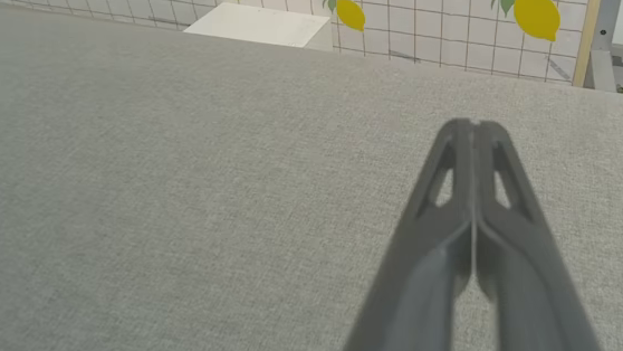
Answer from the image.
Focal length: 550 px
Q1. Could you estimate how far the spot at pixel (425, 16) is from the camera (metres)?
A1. Maybe 0.879 metres.

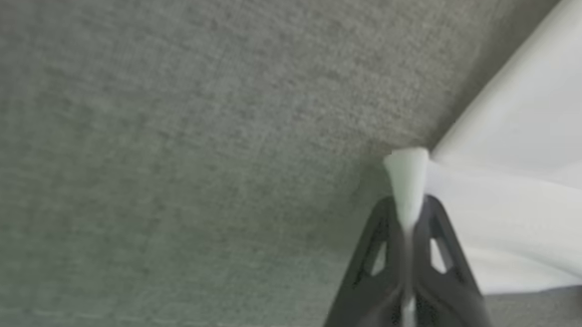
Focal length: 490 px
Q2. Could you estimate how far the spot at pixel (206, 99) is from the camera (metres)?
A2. Maybe 0.099 metres.

